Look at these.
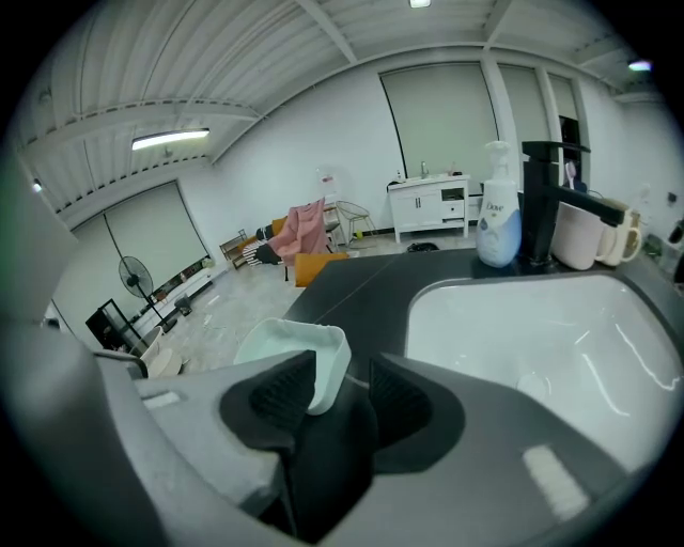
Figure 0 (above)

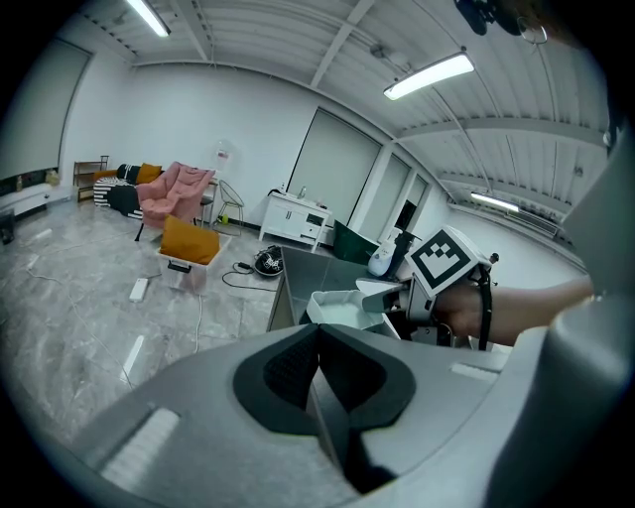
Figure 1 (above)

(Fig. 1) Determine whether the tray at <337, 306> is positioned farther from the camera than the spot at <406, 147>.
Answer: no
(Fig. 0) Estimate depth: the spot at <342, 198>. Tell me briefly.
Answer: The camera is 2.57 metres from the spot at <342, 198>.
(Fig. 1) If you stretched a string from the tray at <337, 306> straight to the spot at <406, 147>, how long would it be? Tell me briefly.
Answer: Just about 3.76 metres.
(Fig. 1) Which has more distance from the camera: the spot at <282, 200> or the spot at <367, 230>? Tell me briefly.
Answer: Probably the spot at <367, 230>.
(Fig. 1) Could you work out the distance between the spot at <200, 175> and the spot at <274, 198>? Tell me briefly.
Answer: About 1.03 metres, straight-line.
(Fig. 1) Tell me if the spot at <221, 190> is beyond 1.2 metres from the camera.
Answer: yes
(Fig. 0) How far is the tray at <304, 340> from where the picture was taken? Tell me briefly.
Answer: About 0.16 metres from the camera.
